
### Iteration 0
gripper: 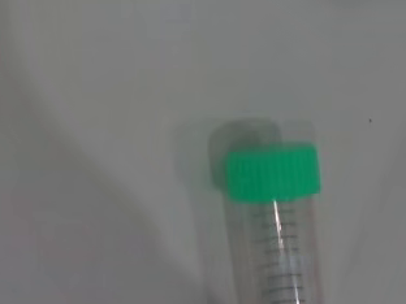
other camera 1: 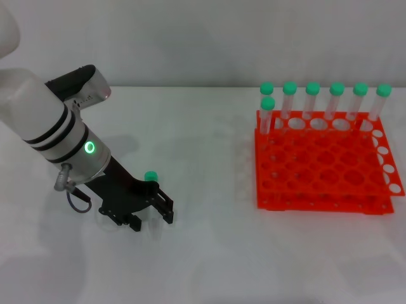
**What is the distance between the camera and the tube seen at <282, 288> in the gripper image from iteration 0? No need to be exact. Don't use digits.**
twenty centimetres


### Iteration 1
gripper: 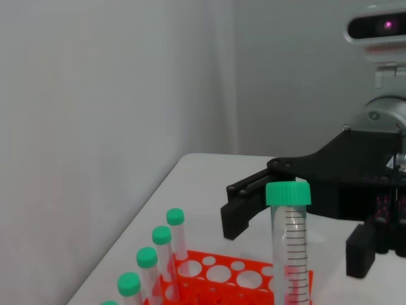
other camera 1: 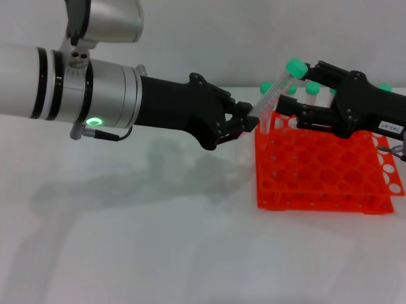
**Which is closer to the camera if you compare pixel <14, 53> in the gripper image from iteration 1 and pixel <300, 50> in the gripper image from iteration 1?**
pixel <14, 53> in the gripper image from iteration 1

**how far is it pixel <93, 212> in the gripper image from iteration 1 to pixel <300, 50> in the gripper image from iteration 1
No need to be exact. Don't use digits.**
seventy-nine centimetres

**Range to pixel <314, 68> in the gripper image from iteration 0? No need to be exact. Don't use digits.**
twenty centimetres

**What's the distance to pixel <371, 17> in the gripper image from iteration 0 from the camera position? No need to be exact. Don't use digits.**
twenty-one centimetres

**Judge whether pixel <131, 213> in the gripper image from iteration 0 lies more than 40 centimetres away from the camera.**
no

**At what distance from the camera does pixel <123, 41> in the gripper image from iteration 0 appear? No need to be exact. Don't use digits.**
eighteen centimetres

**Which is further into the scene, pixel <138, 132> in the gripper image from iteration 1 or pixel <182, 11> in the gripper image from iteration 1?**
pixel <182, 11> in the gripper image from iteration 1

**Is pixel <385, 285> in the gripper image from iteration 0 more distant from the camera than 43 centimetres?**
no

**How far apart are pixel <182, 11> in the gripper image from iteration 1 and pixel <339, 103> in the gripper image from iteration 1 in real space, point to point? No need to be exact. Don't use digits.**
fifty-seven centimetres

